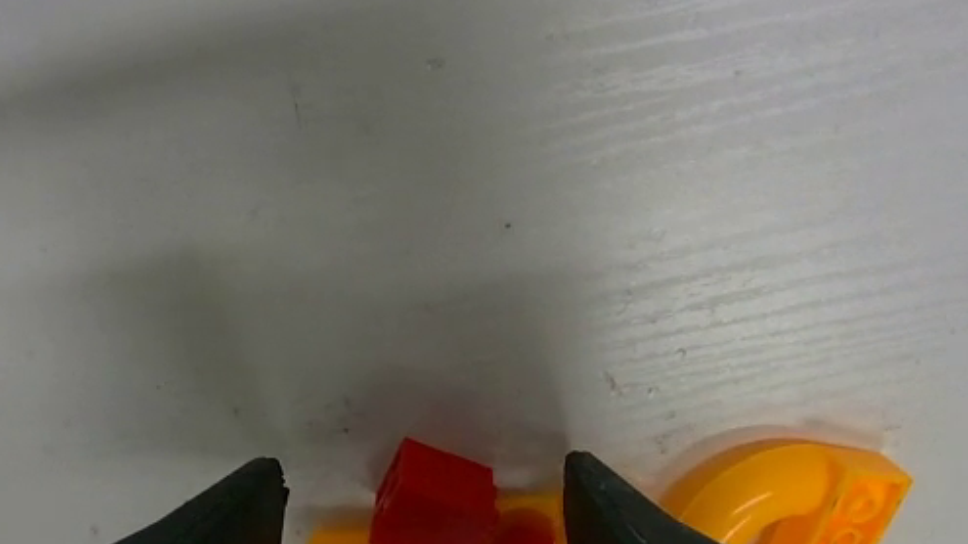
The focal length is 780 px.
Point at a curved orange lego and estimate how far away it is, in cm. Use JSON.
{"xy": [789, 513], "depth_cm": 15.3}
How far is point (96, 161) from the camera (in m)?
0.128
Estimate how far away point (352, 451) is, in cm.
15.5
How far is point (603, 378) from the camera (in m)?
0.147
